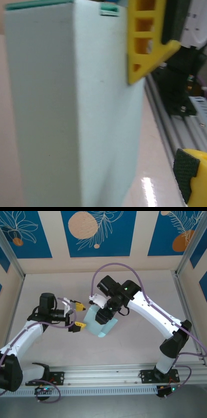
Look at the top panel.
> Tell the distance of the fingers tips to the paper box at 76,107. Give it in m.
Estimated at 0.029 meters.
